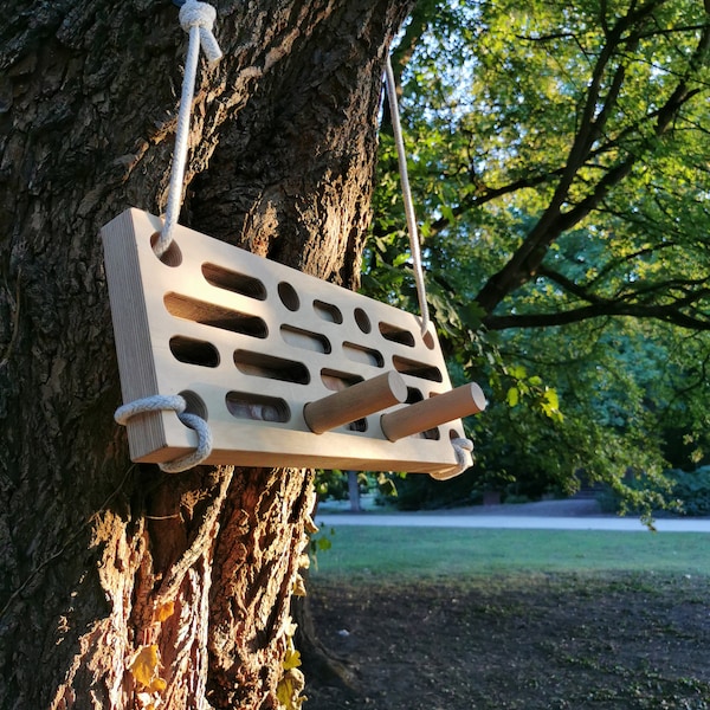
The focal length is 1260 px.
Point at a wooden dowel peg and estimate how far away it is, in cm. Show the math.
Location: (355, 402)
Edge pixels: (305, 421), (405, 382)
Size in the image = √((405 - 305)² + (421 - 382)²) = 107 px
True size ≈ 9.4 cm
Depth = focal length × true size / size in the image = 1260 × 9.4 / 107 = 110.7 cm
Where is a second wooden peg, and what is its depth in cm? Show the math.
Location: (433, 412)
Edge pixels: (382, 430), (483, 394)
Size in the image = √((483 - 382)² + (430 - 394)²) = 107 px
True size ≈ 10.1 cm
Depth = focal length × true size / size in the image = 1260 × 10.1 / 107 = 118.9 cm
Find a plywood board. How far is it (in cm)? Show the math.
Location: (262, 355)
Edge pixels: (109, 291), (457, 437)
Size in the image = √((457 - 109)² + (437 - 291)²) = 377 px
True size ≈ 34.5 cm
Depth = focal length × true size / size in the image = 1260 × 34.5 / 377 = 115.3 cm
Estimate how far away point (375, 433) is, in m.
1.243
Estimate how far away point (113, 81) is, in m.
1.225
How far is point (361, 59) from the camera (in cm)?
142.4
